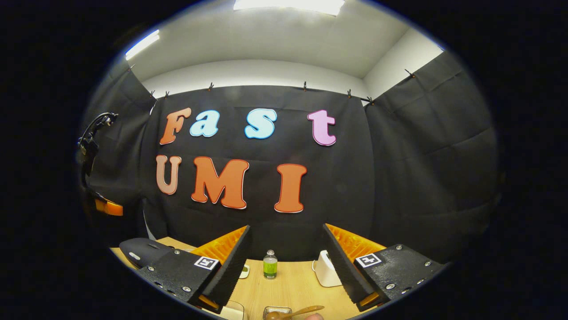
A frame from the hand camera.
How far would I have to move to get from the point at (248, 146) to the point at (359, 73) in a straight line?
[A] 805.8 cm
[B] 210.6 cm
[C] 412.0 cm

[B]

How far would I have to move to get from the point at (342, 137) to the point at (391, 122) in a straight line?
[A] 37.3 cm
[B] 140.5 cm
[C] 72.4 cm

[A]

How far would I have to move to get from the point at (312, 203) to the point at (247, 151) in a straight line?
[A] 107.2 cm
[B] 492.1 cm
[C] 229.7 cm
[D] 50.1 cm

[D]

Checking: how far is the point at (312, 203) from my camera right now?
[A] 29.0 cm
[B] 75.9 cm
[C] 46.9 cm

[B]

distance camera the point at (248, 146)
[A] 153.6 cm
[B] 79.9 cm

[B]

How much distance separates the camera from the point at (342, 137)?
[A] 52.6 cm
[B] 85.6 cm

[B]

